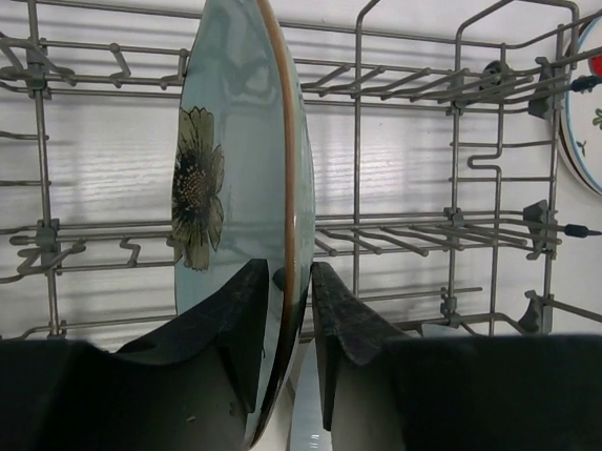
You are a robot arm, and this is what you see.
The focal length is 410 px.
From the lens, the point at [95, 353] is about 4 cm away.
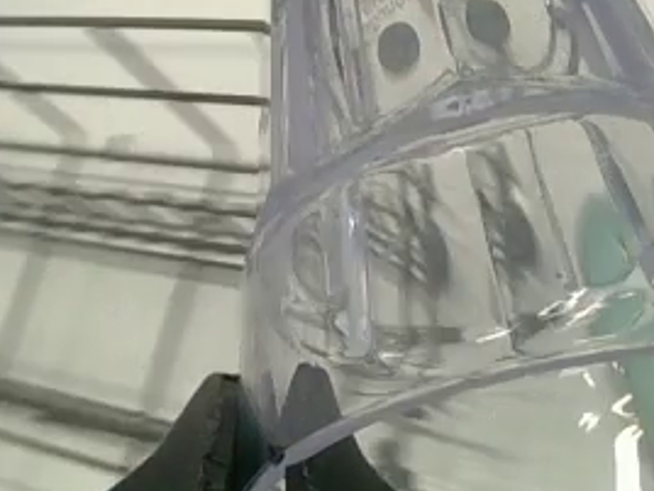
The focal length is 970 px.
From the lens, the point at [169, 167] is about 59 cm away.
